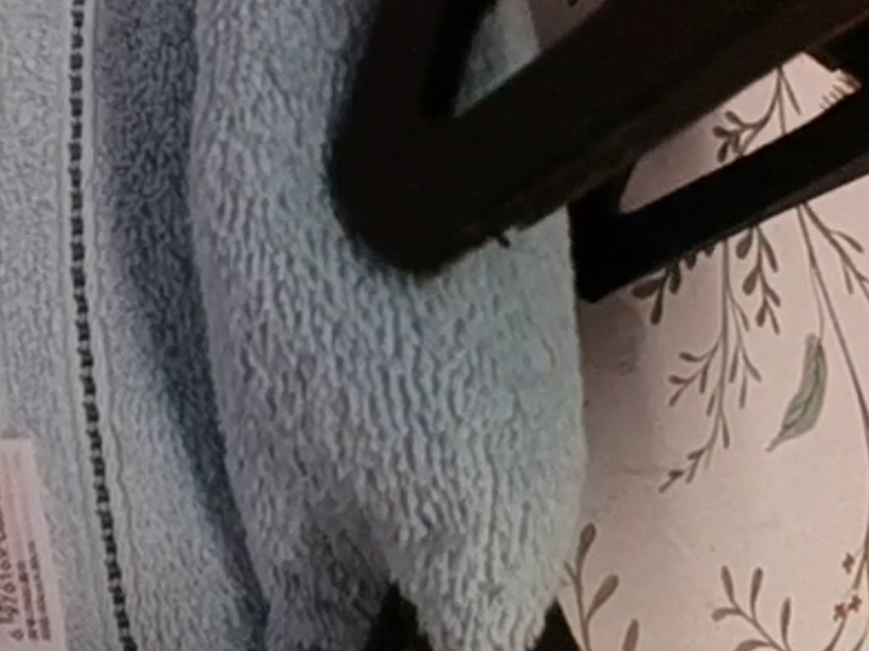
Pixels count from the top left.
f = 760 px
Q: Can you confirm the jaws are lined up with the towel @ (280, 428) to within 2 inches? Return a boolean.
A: True
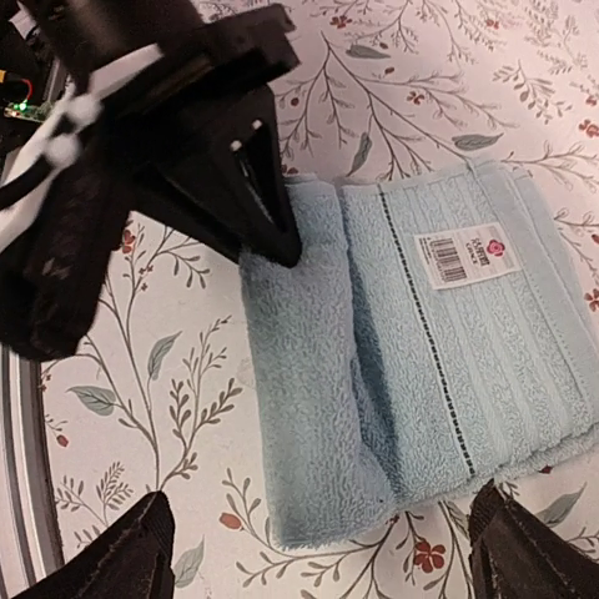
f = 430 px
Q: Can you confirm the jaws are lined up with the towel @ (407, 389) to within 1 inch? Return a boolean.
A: False
